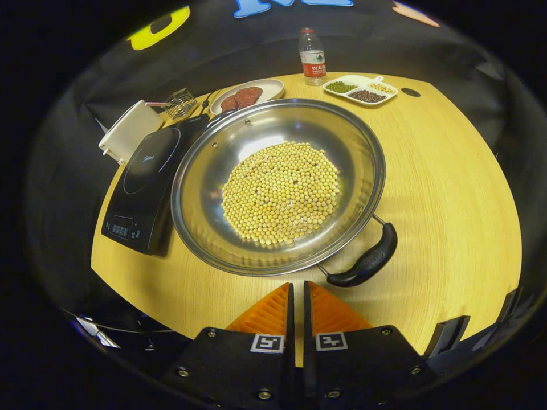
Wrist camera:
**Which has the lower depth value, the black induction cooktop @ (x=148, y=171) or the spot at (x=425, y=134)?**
the spot at (x=425, y=134)

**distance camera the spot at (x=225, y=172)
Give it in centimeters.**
about 28.2 cm

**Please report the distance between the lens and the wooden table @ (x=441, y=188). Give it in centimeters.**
about 18.4 cm

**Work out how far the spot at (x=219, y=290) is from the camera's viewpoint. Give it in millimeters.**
about 224 mm

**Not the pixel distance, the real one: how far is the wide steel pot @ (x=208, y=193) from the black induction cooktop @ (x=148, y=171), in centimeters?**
about 19.5 cm

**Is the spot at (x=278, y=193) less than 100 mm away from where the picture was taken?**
no

